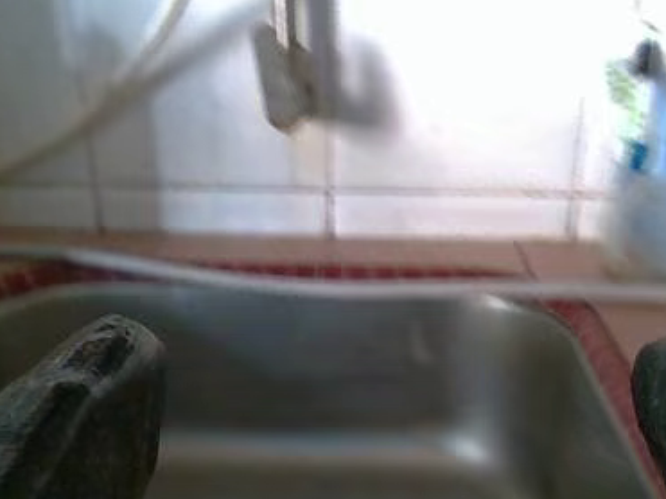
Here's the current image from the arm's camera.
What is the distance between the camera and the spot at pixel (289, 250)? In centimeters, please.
54.0 centimeters
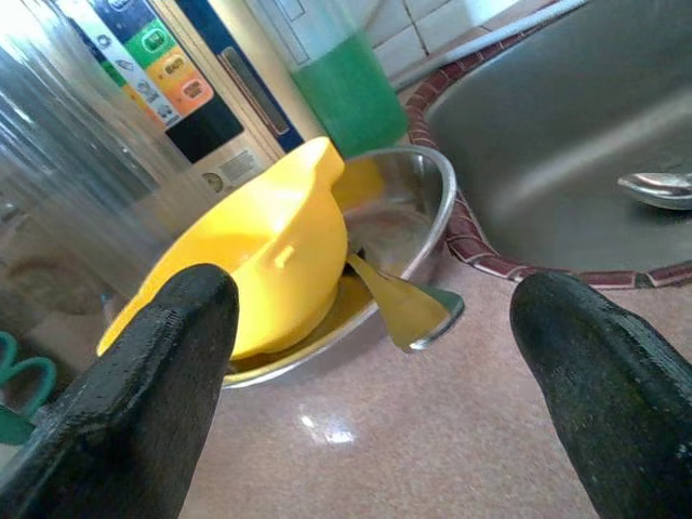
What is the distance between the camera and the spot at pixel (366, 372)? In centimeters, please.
16.6 centimeters
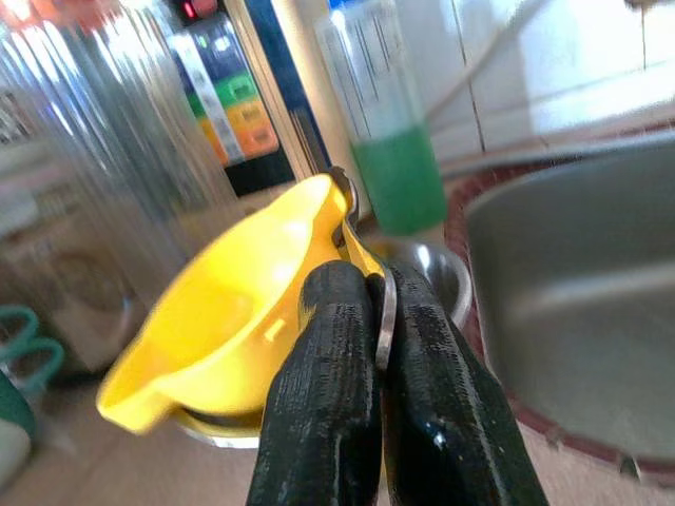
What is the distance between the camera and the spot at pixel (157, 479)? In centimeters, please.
19.0 centimeters
